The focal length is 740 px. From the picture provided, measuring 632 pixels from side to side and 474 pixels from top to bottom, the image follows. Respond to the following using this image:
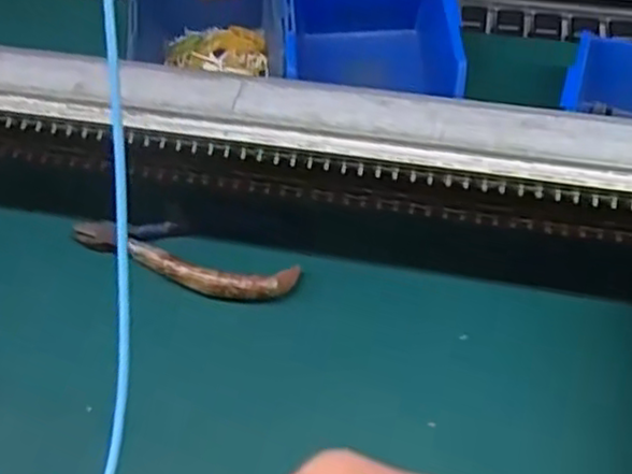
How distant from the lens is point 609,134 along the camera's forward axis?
0.40 m

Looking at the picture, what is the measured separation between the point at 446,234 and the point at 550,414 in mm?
121

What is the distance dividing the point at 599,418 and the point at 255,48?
36.7 cm

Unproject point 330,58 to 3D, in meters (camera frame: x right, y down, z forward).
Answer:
(0.011, -0.143, 0.592)

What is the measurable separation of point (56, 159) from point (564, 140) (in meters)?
0.30

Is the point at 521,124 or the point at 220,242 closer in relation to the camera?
the point at 521,124

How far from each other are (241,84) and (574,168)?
0.19 meters

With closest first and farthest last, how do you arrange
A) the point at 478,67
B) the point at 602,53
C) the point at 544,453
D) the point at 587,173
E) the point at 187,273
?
the point at 587,173
the point at 544,453
the point at 187,273
the point at 602,53
the point at 478,67

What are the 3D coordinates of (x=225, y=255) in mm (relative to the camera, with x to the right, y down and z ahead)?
(-63, 13, 517)

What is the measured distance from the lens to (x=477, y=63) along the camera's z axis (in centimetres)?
67.8

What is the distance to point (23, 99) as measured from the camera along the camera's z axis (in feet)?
1.41

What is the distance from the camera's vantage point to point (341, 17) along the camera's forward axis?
58.3cm

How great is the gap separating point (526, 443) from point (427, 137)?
0.19m

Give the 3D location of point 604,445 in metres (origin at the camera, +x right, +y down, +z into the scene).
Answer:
(0.165, 0.119, 0.430)

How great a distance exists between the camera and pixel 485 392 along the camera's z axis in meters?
0.45

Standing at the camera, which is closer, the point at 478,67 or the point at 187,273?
the point at 187,273

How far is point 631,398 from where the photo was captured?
435 millimetres

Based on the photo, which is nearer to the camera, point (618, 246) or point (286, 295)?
point (618, 246)

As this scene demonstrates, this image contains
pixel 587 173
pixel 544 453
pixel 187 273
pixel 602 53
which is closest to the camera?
pixel 587 173

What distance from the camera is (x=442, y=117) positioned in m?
0.41

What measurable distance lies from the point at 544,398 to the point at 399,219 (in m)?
0.14

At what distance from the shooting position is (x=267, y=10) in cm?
59.2

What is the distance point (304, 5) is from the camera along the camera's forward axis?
57.4cm
